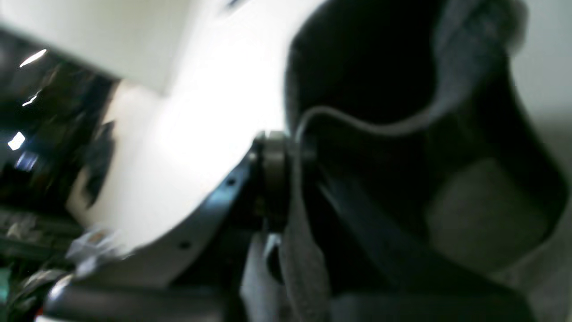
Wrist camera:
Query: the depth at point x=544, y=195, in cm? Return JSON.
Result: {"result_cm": 14.7}
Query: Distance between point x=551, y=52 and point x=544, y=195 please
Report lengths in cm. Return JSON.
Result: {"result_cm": 11.5}
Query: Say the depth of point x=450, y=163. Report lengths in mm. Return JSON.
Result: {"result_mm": 182}
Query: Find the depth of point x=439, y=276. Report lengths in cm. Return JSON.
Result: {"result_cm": 4.9}
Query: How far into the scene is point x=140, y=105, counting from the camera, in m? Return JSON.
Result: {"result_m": 0.790}
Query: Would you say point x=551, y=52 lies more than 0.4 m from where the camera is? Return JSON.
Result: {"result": false}
